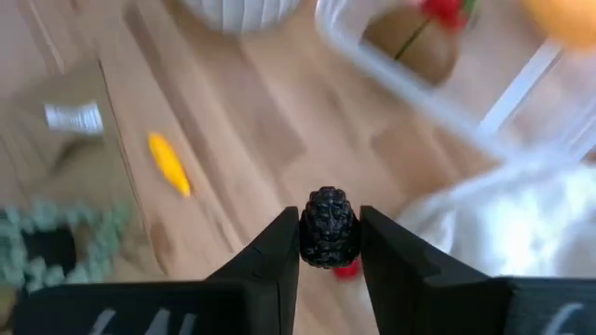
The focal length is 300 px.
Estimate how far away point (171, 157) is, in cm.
26.4
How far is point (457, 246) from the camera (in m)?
0.192
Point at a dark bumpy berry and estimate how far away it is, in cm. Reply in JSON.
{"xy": [330, 224], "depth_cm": 9.9}
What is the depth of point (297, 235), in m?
0.087
